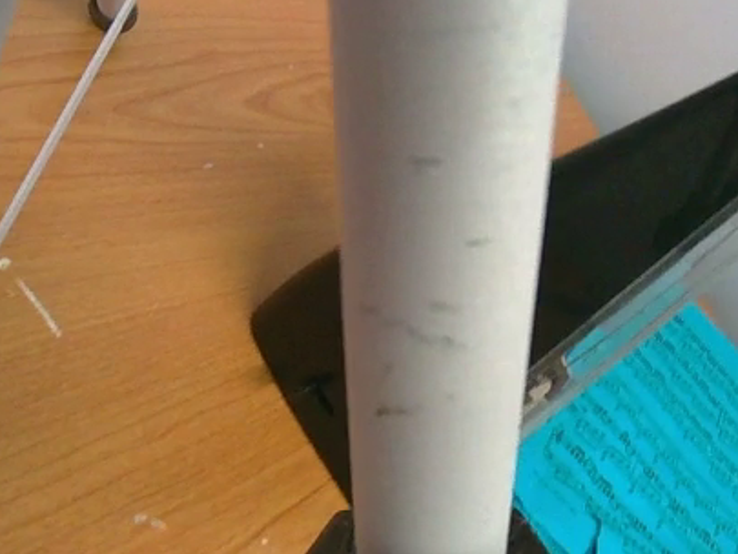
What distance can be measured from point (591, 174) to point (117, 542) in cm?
18.1

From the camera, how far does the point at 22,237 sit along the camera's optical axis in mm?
256

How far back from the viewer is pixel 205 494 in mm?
247

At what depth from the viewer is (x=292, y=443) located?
277 millimetres

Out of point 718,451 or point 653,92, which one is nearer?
point 718,451

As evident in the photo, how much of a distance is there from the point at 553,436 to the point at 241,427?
0.175m

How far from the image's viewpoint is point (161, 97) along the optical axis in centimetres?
32.8

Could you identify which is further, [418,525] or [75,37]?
[75,37]

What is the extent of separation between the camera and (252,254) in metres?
0.313

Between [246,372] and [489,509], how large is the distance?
228 mm

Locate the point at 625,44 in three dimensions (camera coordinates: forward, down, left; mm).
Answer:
(622, -206, -228)

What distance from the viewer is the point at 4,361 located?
23.1cm

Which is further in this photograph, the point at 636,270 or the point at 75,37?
the point at 75,37

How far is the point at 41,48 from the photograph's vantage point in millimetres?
302

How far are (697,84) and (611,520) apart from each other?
1.304 ft

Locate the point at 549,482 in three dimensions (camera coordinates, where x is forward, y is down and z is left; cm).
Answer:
(34.6, 10.2, -8.9)

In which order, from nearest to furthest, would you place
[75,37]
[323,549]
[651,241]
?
[323,549] → [651,241] → [75,37]

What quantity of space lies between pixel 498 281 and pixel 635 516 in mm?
373

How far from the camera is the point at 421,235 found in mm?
47

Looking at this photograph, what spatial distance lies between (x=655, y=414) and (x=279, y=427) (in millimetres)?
266

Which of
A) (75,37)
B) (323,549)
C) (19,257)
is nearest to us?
(323,549)

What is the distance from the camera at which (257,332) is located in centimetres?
28.9

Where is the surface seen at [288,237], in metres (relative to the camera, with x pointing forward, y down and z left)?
(0.330, -0.018, 0.036)
